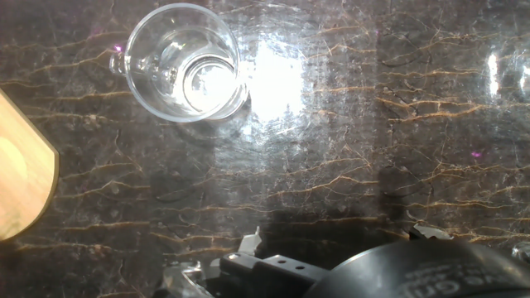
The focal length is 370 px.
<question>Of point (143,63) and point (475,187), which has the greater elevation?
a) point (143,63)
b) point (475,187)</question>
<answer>a</answer>
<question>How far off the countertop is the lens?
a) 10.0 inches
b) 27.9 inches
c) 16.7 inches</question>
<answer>c</answer>
